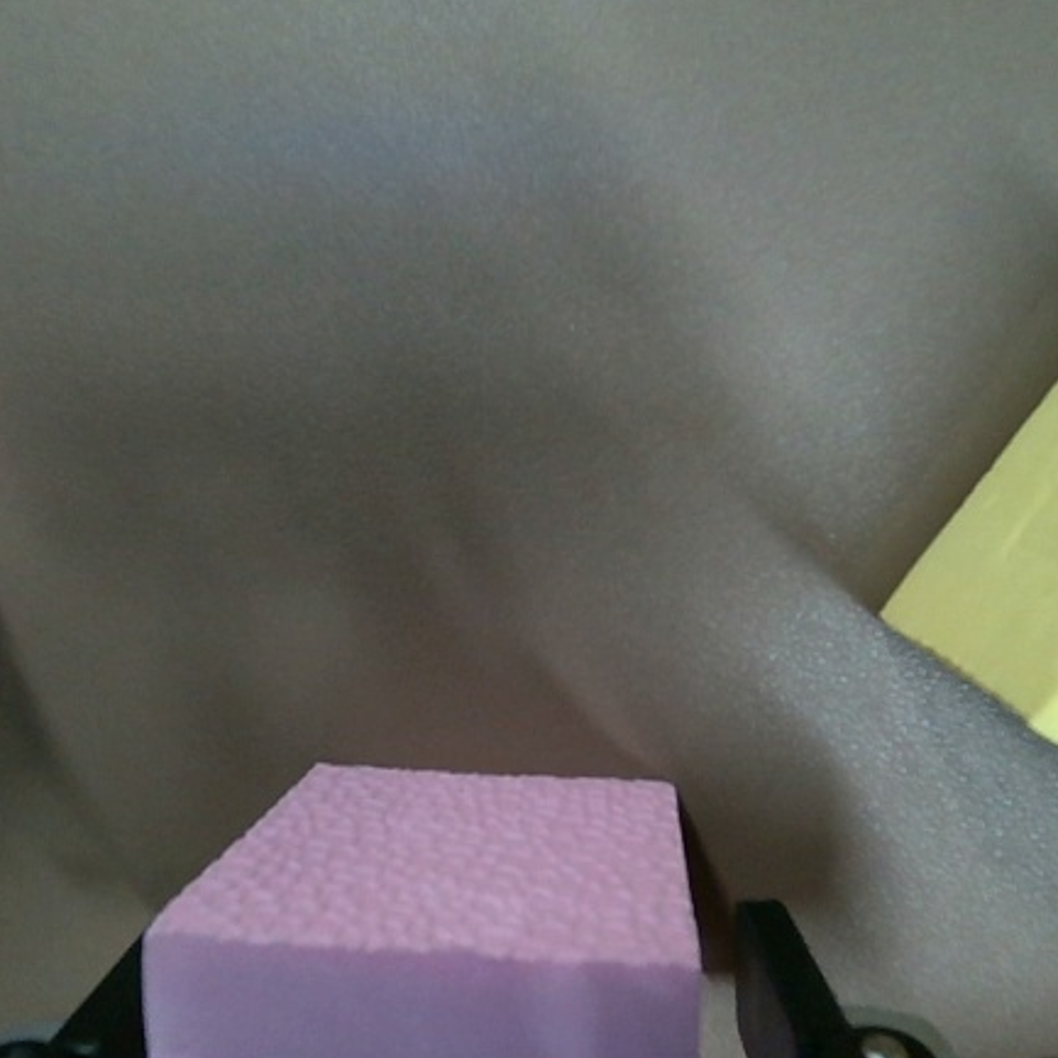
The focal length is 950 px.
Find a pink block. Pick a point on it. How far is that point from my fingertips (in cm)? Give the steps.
Where the fingertips would meet: pixel (476, 920), depth ≈ 16.4 cm
Pink block: pixel (438, 963), depth ≈ 9.2 cm
Ahead = object depth − fingertip depth = 9.2 − 16.4 = -7.2 cm
Right of the fingertips ≈ 0.1 cm
Down from the fingertips ≈ -2.2 cm
Total distance = √(ahead² + right² + down²) = √((-7.2)² + 0.1² + (-2.2)²) = 7.5 cm
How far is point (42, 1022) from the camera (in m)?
0.163
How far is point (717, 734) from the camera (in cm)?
14.8
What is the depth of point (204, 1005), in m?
0.094
